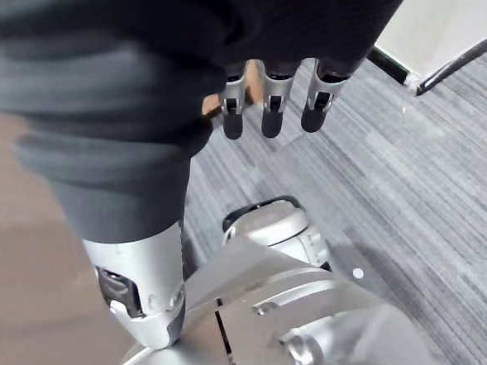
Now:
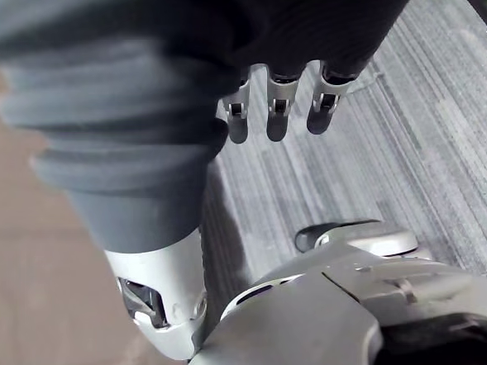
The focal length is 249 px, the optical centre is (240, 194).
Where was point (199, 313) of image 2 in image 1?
on the gripper
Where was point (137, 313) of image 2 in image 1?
on the gripper
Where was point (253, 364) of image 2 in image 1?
out of view
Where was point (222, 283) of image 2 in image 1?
hidden
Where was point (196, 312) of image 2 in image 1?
on the gripper
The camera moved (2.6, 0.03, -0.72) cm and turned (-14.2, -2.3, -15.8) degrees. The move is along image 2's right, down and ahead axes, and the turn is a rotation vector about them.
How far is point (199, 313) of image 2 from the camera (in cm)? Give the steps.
Match in image 1: it moves with the camera, so can't triangulate
Depth by eye: about 8.1 cm
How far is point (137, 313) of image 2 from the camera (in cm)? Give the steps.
Match in image 1: it moves with the camera, so can't triangulate
Depth by eye: about 7.1 cm
